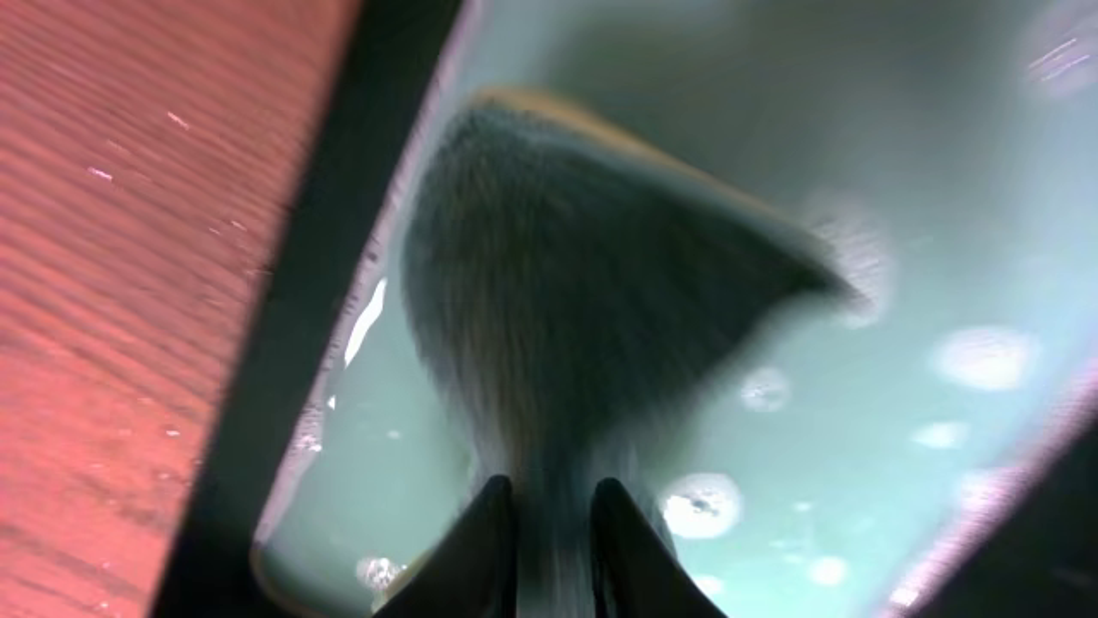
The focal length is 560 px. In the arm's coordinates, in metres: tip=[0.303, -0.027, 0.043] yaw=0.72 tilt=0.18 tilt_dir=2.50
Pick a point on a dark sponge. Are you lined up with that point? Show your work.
Dark sponge: pixel (584, 294)
Spot straight below the gripper: (557, 384)
Error right in the image ≈ 0.007 m
Error up in the image ≈ 0.029 m
Image right, in the arm's axes = (cos(yaw), sin(yaw)) = (cos(0.72), sin(0.72)) = (0.752, 0.659)
Image up, in the arm's axes = (-sin(yaw), cos(yaw)) = (-0.659, 0.752)
Move = error right × image right + error up × image up = 0.007 × (0.752, 0.659) + 0.029 × (-0.659, 0.752) = (-0.014, 0.026) m
New position = tip + move = (0.303, -0.027) + (-0.014, 0.026) = (0.289, -0.001) m
Distance to move = √((-0.014)² + 0.026²) = 0.030 m
Lined up (within 0.02 m)? 0.030 ≥ 0.02, so no
